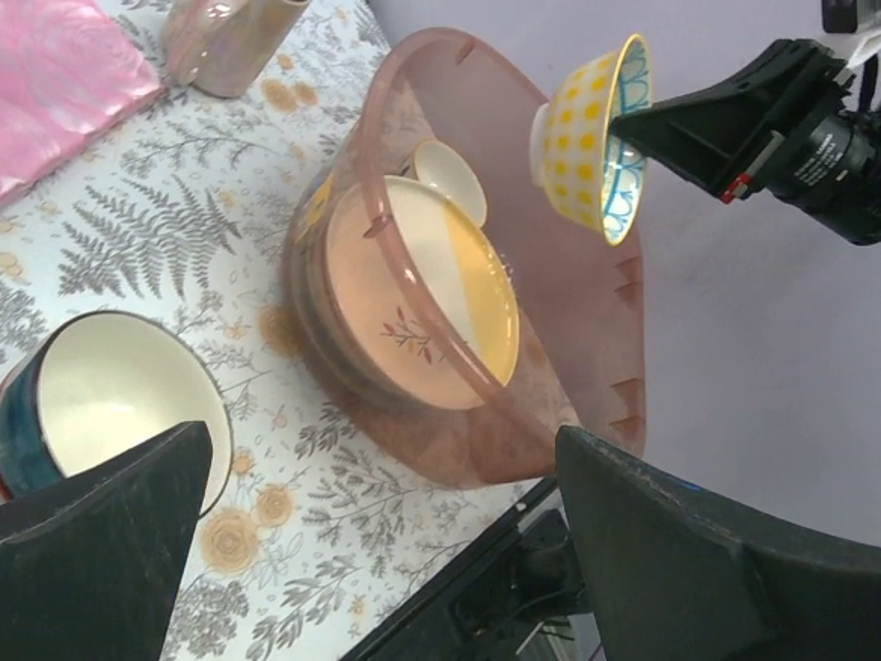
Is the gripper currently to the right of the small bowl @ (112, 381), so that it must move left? yes
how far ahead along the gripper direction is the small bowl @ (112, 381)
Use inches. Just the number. 4.4
